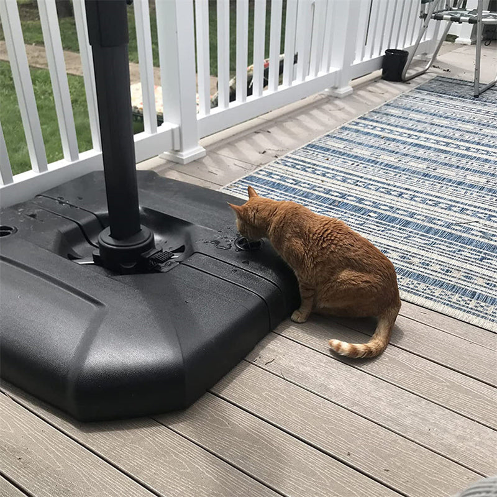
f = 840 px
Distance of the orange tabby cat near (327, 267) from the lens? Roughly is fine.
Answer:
171 centimetres
